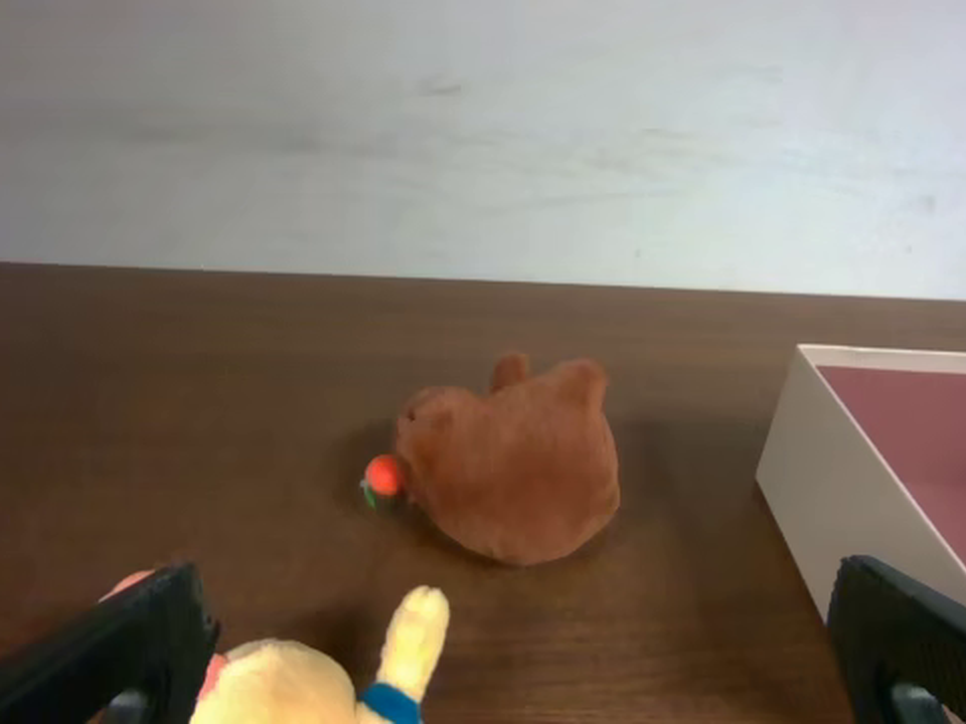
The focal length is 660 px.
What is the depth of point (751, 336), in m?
0.558
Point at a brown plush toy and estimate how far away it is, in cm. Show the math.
Pixel: (510, 465)
Edge pixels: (420, 392), (617, 504)
Apparent size = √((617 − 420)² + (504 − 392)²) = 227 px
Physical size ≈ 11.1 cm
Distance from the camera = focal length × physical size / apparent size = 660 × 11.1 / 227 = 32.3 cm
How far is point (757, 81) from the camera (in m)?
0.550
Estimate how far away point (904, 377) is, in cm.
35.2
